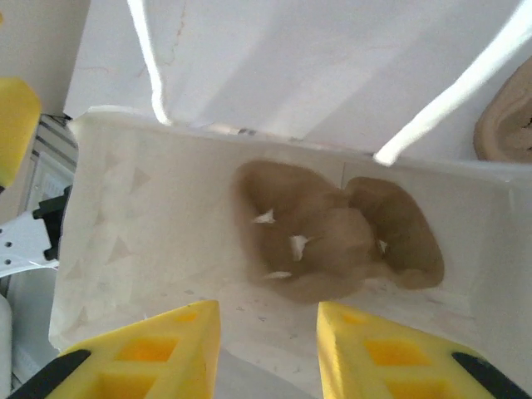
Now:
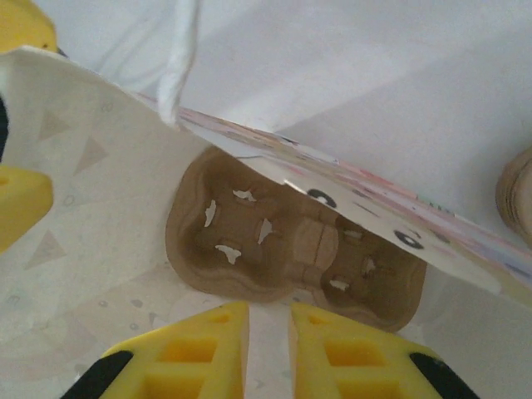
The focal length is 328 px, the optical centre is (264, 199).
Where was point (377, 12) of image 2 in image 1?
[334, 37]
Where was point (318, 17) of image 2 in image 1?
[290, 57]
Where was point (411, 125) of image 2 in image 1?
[391, 115]
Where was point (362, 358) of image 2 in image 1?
on the gripper
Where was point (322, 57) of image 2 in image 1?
[301, 86]
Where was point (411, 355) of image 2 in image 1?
on the gripper
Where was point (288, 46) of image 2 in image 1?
[273, 86]
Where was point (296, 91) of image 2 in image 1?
[289, 119]
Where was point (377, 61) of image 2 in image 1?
[346, 73]
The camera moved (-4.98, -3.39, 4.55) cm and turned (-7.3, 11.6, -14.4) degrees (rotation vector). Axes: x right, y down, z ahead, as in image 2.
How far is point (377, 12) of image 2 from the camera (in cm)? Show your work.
In image 1: (334, 37)
Lens distortion: small
Without the rotation = (334, 37) rotated by (7.3, -11.6, 14.4) degrees = (314, 4)
Shift in x = 314 - 377 = -63 px
Pixels from centre = 314 - 264 = 50 px
Depth = (focal length * move right - pixels from centre * move ahead) / shift = (328 * (-4.98) - 50 * 4.55) / (-63) = (-1633.44 - 227.5) / (-63) = -1860.94 / (-63) = 29.5 cm
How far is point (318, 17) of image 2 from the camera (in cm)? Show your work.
In image 1: (290, 57)
Lens distortion: small
Without the rotation = (290, 57) rotated by (7.3, -11.6, 14.4) degrees = (266, 9)
Shift in x = 266 - 318 = -52 px
Pixels from centre = 266 - 264 = 2 px
Depth = (focal length * move right - pixels from centre * move ahead) / shift = (328 * (-4.98) - 2 * 4.55) / (-52) = (-1633.44 - 9.1) / (-52) = -1642.54 / (-52) = 31.6 cm
